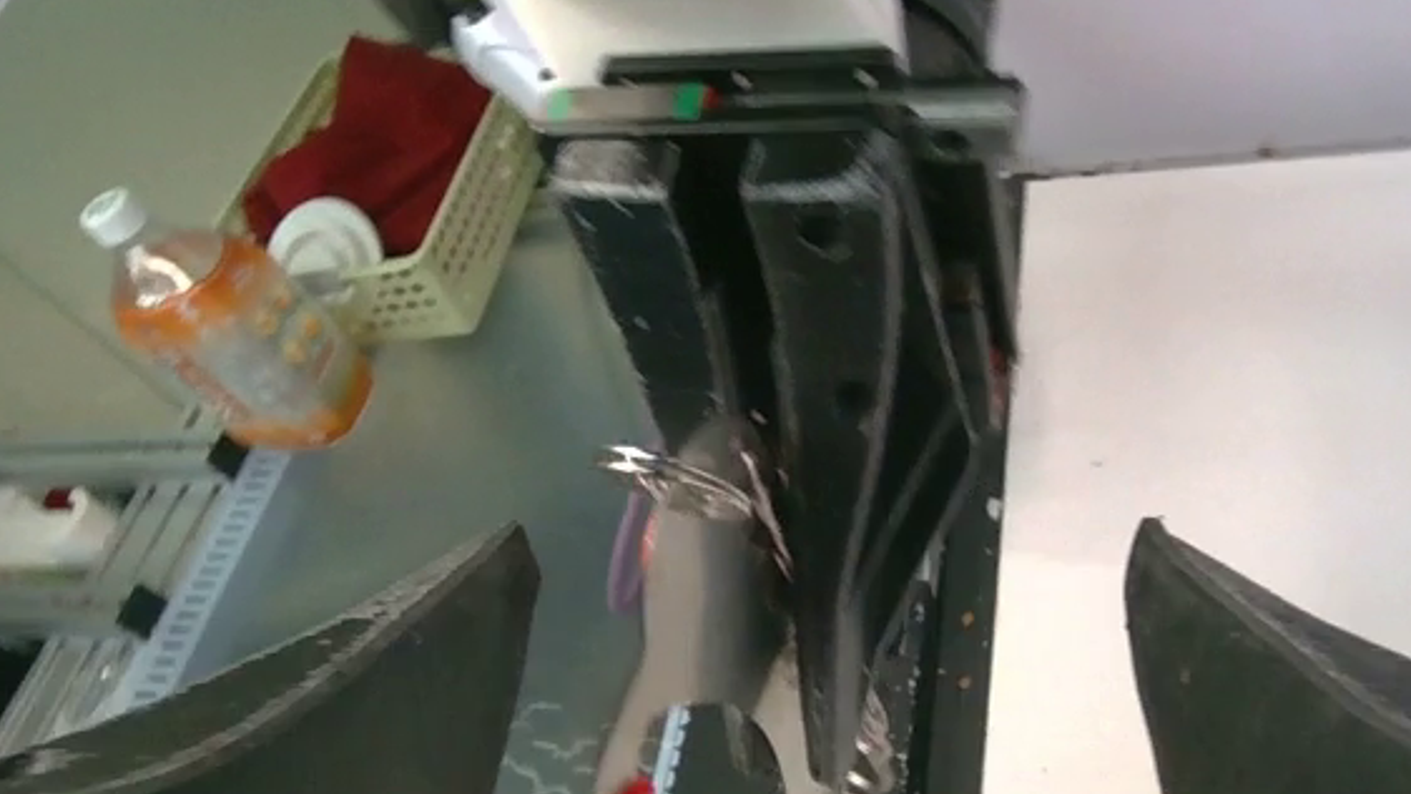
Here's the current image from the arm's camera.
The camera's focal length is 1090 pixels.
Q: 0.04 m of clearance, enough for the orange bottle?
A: no
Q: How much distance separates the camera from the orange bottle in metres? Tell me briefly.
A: About 0.639 m from the camera.
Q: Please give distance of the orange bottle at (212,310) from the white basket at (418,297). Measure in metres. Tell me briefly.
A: Close to 0.134 m.
